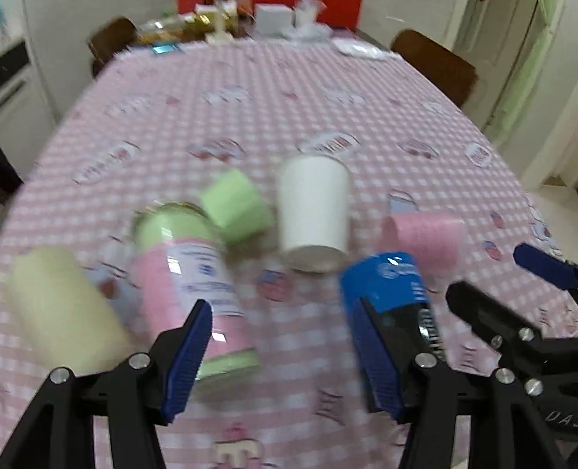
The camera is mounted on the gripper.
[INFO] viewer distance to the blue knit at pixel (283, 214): not visible
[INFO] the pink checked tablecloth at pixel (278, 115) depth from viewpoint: 41 cm
